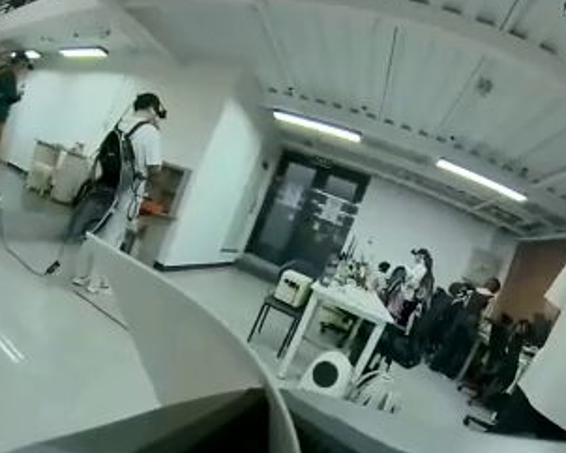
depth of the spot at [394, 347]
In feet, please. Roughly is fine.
8 feet
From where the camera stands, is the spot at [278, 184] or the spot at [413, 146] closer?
the spot at [413, 146]
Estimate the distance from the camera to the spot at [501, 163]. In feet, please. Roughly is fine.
12 feet
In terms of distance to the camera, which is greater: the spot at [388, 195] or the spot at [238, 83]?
the spot at [388, 195]
